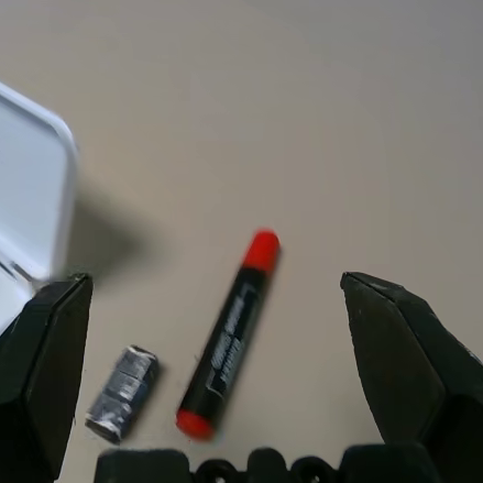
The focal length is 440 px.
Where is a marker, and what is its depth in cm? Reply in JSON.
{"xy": [201, 407], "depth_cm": 19.6}
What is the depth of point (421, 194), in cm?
28.9
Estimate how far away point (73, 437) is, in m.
0.201
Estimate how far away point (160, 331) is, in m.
0.232
